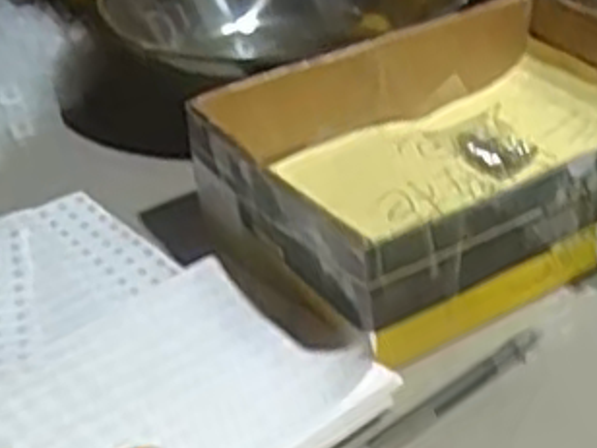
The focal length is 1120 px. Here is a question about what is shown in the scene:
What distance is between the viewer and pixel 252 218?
0.553 m

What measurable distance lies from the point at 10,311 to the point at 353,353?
0.172 metres

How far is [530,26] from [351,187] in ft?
0.564

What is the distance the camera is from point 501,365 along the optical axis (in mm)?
506

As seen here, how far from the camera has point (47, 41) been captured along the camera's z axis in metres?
0.814

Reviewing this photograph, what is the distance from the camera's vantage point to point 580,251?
0.548m

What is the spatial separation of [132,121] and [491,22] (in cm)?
23.3

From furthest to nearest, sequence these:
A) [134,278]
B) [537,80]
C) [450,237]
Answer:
[537,80] > [134,278] > [450,237]

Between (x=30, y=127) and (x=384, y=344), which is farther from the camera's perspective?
(x=30, y=127)

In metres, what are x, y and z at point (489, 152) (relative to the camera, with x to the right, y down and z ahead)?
(0.109, -0.041, 0.631)

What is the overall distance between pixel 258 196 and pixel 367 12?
10.80 inches

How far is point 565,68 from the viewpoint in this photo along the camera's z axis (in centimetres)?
67.4

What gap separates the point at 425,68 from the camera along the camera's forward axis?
65.9 cm

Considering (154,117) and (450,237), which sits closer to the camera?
(450,237)

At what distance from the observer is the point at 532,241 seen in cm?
52.6

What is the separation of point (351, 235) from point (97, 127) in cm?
32.2

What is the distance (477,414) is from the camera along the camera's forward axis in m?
0.485

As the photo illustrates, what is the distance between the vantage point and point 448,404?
48.8 cm

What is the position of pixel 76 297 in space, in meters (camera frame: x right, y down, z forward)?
(-0.108, 0.036, 0.565)

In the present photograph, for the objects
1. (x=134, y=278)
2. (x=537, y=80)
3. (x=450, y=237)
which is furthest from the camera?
(x=537, y=80)

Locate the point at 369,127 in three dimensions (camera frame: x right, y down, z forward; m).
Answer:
(0.041, -0.056, 0.651)

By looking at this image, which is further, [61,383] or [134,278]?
[134,278]

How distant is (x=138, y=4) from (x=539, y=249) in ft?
1.392
